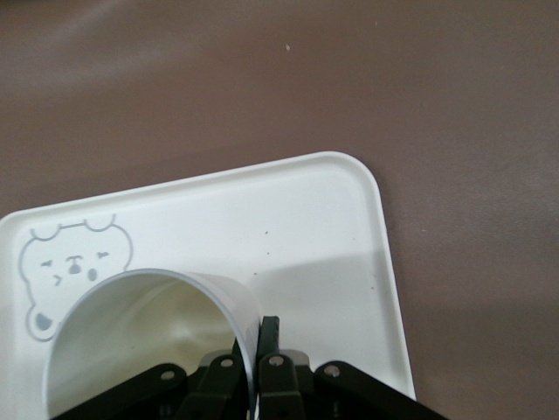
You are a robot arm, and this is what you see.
**Question:** how about the tray seen at x=306, y=227, is it farther than 50 centimetres from the camera
Write 1 for yes and 0 for no.
**Answer:** 0

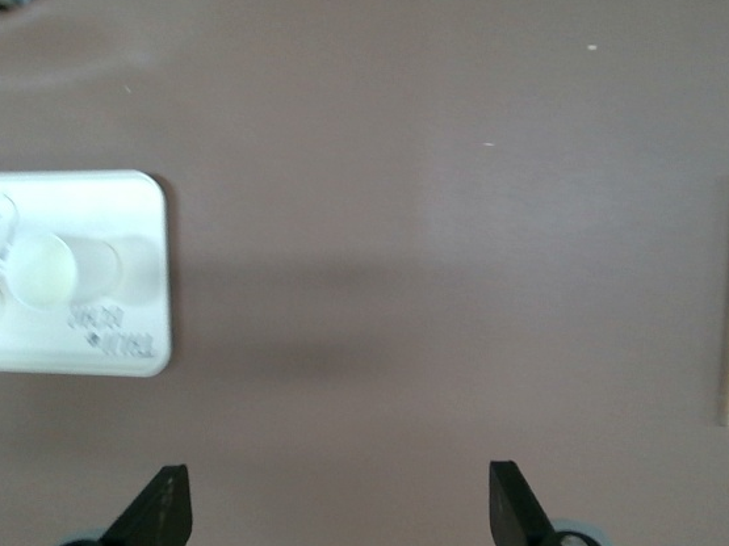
**Question:** how about the surface at x=125, y=385, is it farther than 25 centimetres from the camera
Write 1 for yes and 0 for no.
**Answer:** 1

